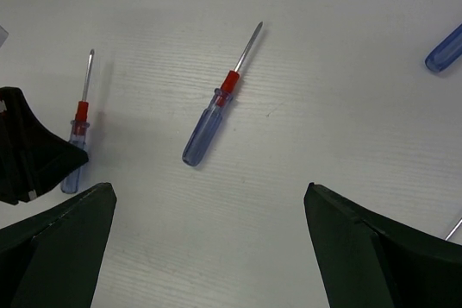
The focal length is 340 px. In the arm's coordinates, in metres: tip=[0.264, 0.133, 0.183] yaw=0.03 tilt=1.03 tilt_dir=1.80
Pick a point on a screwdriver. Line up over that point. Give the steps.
Screwdriver: pixel (211, 118)
Spot straight below the gripper: (271, 191)
Gap right in the picture ~ -0.054 m
Gap up in the picture ~ 0.070 m
Picture right, in the arm's axes = (cos(yaw), sin(yaw)) = (cos(0.03), sin(0.03)) = (1.000, 0.030)
Picture up, in the arm's axes = (-sin(yaw), cos(yaw)) = (-0.030, 1.000)
Move = gap right * picture right + gap up * picture up = -0.054 * (1.000, 0.030) + 0.070 * (-0.030, 1.000) = (-0.056, 0.068) m
Target = tip + move = (0.264, 0.133) + (-0.056, 0.068) = (0.208, 0.201) m
Length of the move = sqrt((-0.056)**2 + 0.068**2) = 0.088 m
Lined up before the move (within 0.02 m)? 0.088 >= 0.02, so no
